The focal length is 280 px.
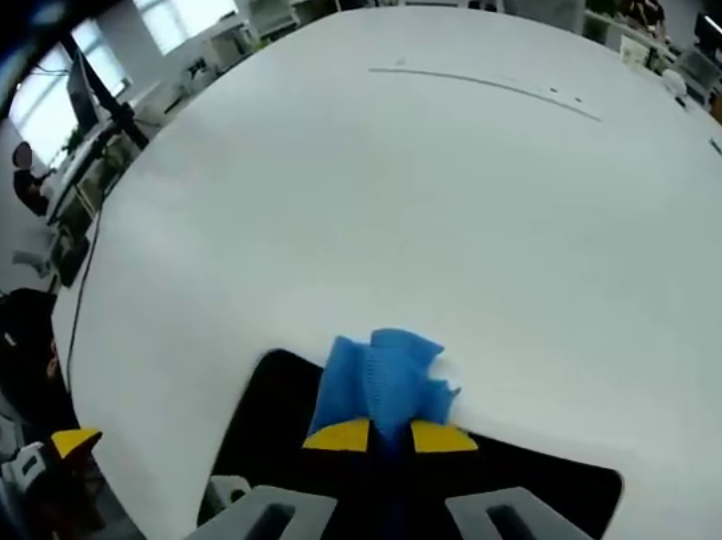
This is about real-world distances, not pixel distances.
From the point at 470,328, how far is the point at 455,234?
6.2 centimetres

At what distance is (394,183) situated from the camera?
20.0cm

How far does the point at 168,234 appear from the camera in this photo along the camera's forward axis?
0.803ft

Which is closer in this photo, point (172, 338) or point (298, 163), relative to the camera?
point (172, 338)

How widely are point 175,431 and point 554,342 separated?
257 millimetres

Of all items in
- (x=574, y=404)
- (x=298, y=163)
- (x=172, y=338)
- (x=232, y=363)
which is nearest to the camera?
(x=574, y=404)

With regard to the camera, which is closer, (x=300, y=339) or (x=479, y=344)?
(x=479, y=344)

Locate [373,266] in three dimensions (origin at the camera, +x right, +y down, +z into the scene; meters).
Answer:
(0.007, -0.002, 0.171)

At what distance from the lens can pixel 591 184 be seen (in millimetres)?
165

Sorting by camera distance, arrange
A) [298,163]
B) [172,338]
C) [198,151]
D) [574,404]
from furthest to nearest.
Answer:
1. [198,151]
2. [298,163]
3. [172,338]
4. [574,404]

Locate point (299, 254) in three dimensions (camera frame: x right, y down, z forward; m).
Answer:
(-0.042, -0.011, 0.188)

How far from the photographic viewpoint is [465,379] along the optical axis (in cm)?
12.9

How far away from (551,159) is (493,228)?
0.104 m

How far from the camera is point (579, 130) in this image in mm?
198

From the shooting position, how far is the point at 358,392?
111 millimetres

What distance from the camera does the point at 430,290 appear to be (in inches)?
6.13

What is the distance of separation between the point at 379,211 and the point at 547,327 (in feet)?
0.428

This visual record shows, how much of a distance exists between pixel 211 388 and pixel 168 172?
1.070 ft

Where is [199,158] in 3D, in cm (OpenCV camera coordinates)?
(-21.3, -15.1, 30.5)

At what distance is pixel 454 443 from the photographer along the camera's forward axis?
79mm

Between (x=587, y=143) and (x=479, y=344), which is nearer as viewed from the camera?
(x=479, y=344)

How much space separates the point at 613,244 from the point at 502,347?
12.1 centimetres

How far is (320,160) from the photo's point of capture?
0.231 meters
